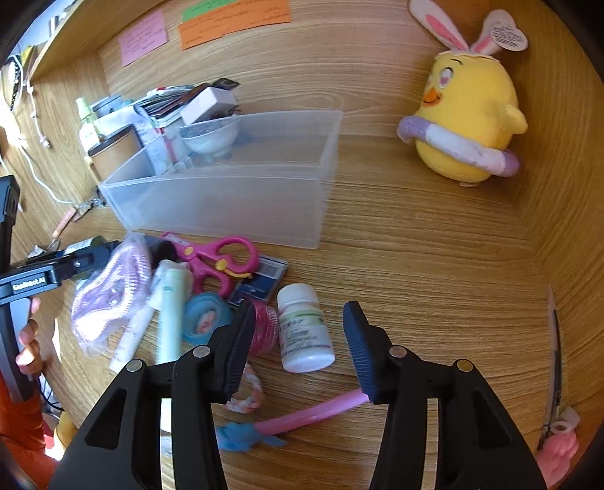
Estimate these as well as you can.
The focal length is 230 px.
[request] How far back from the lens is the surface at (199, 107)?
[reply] Its depth is about 30 cm.
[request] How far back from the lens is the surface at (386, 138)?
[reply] Its depth is about 34 cm.
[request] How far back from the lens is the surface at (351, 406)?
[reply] Its depth is about 11 cm.
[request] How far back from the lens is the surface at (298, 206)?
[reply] Its depth is about 16 cm.
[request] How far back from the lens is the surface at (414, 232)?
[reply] Its depth is about 19 cm.
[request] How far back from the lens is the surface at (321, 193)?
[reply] Its depth is about 15 cm.
